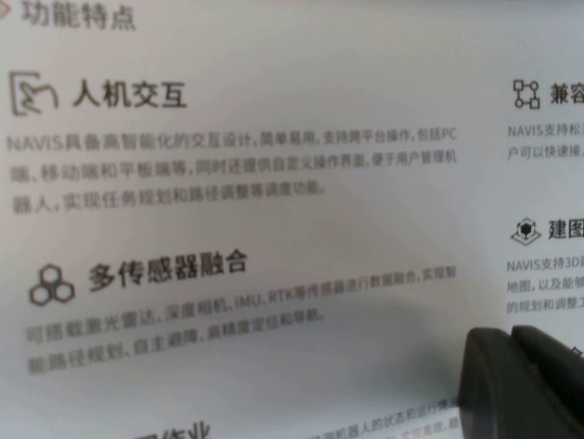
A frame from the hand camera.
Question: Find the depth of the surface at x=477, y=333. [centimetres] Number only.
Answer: 10.8

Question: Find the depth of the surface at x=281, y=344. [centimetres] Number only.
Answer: 13.4

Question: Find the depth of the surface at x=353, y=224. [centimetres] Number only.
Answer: 13.8

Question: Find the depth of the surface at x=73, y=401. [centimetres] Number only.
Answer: 11.9

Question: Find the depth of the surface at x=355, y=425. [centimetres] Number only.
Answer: 14.4

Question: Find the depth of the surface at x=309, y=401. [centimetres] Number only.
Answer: 13.6

